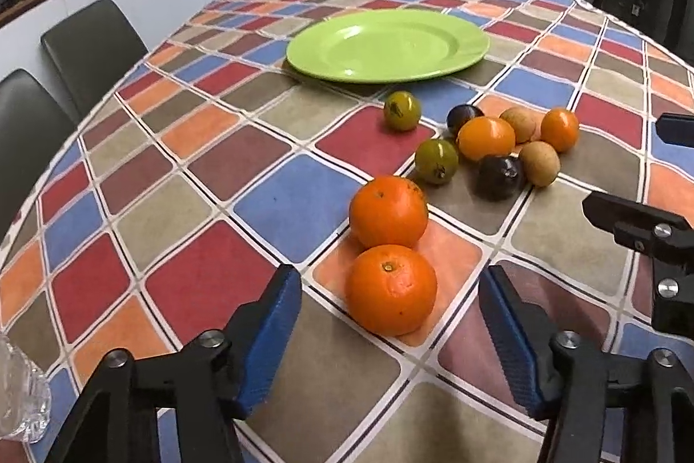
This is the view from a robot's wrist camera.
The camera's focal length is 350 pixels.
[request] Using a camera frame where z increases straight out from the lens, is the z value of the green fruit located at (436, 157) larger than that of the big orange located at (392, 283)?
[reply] Yes.
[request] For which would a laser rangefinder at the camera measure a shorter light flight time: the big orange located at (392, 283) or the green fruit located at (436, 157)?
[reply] The big orange.
